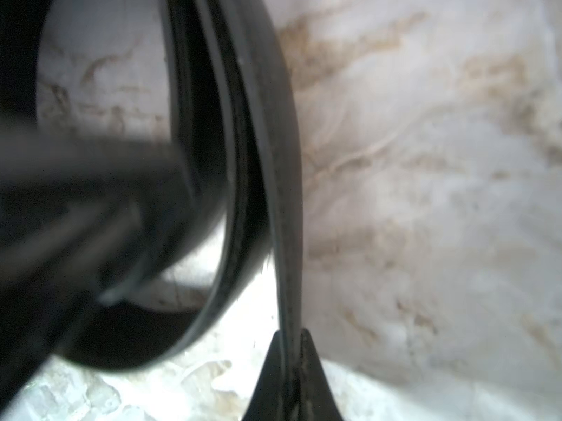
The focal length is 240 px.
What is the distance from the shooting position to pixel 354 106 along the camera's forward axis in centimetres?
7.3

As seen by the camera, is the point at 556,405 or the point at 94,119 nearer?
the point at 556,405

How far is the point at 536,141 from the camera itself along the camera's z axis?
0.195 ft

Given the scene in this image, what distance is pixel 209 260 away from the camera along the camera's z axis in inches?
4.15

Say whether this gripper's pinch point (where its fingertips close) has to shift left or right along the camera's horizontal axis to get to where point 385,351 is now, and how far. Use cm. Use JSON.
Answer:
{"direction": "right", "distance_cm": 3.3}

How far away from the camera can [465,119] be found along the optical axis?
64 millimetres

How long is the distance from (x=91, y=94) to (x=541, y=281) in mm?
179

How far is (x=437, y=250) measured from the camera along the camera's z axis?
0.239 feet

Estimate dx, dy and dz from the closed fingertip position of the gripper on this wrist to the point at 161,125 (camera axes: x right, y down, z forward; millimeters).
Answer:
(-54, -83, 4)

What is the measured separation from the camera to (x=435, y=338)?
3.09 inches

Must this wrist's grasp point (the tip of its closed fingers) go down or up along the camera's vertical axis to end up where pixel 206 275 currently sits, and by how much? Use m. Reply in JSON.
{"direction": "up", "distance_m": 0.023}

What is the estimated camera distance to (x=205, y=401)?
126 mm

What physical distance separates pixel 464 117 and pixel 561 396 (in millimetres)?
86

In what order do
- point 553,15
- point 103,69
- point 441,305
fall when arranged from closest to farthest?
point 553,15 → point 441,305 → point 103,69

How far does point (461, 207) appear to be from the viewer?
6.8 cm

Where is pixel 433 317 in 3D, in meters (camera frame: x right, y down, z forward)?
(0.052, 0.034, 0.077)

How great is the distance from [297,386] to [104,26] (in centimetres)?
14.5

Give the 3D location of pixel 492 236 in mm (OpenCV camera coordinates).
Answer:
(63, 7, 67)

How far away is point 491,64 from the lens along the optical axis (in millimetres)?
59

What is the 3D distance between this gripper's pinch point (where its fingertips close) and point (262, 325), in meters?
0.016

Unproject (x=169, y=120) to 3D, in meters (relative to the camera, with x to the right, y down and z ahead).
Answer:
(-0.045, -0.034, 0.097)

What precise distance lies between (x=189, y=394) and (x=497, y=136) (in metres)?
0.169

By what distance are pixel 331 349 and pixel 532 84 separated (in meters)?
0.100

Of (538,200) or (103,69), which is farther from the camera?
(103,69)

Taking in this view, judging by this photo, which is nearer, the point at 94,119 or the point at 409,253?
the point at 409,253

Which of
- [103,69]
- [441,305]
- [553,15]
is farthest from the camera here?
[103,69]

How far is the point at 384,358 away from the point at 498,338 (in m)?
0.036
